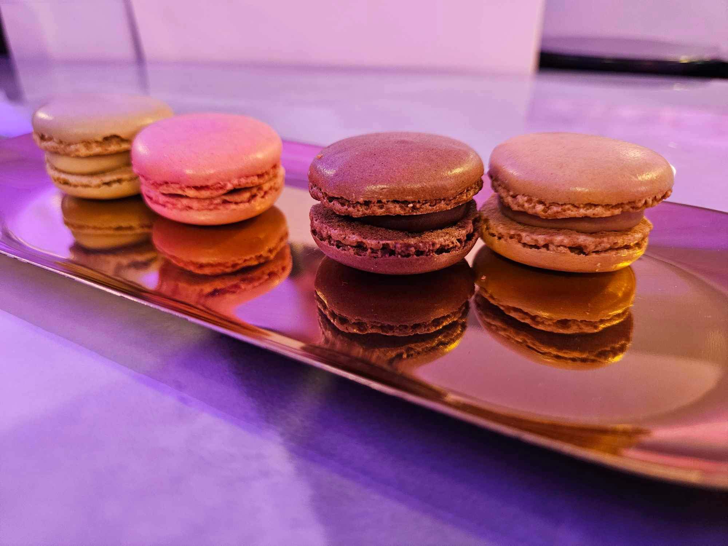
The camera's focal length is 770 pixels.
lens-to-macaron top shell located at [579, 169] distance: 189 millimetres.
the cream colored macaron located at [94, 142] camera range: 239 millimetres.
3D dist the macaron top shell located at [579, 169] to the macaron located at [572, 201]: 9 millimetres.
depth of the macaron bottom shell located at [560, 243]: 194 millimetres.
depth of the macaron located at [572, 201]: 187 millimetres.
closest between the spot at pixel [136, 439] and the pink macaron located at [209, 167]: The spot at pixel [136, 439].
